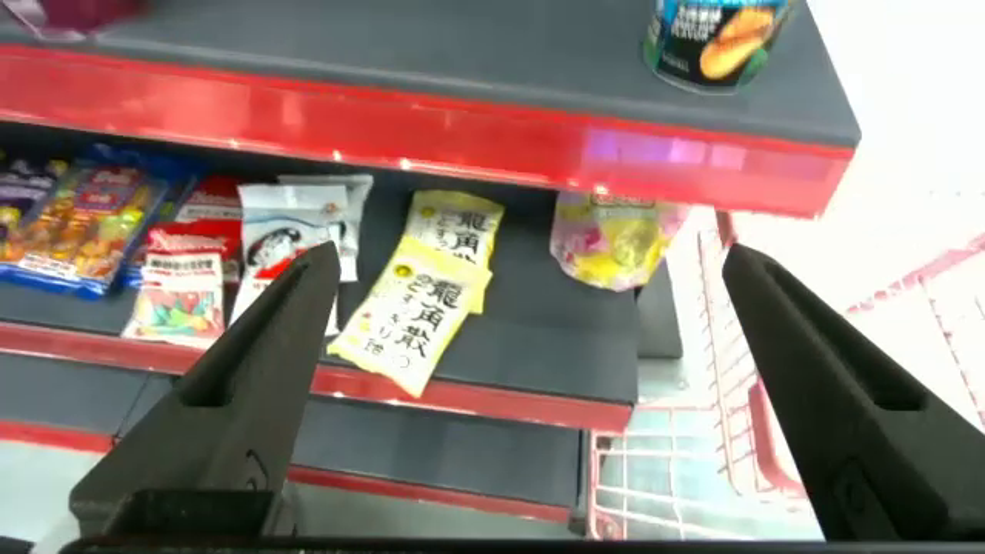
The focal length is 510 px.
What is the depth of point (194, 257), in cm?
63.5
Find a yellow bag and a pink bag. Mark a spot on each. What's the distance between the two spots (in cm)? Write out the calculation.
Yellow bag: at (431, 293), depth ≈ 65.4 cm
Pink bag: at (617, 239), depth ≈ 61.5 cm
Offset in the image plane ≈ 24.0 cm
Depth offset = 65.4 − 61.5 = 3.9 cm
Straight-line distance = √(offset in the image plane² + depth offset²) = √(24.0² + 3.9²) = 24.3 cm
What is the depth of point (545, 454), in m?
0.955
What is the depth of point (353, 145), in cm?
27.0
